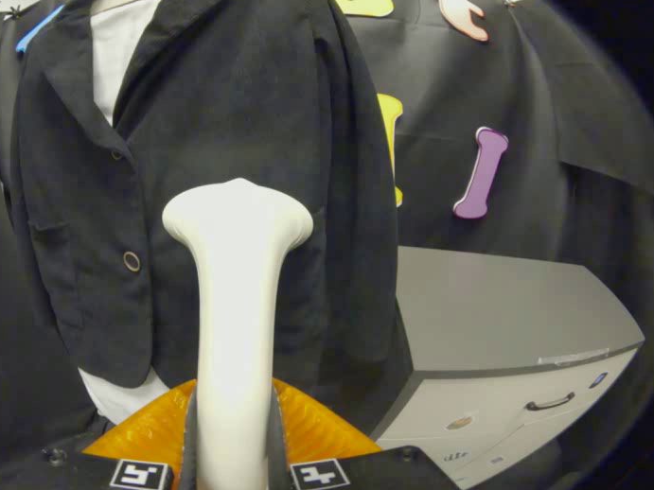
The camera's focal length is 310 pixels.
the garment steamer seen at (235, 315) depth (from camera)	0.12 meters
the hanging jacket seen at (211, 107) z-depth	0.23 meters
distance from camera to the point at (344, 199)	0.29 meters
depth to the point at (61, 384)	0.69 meters
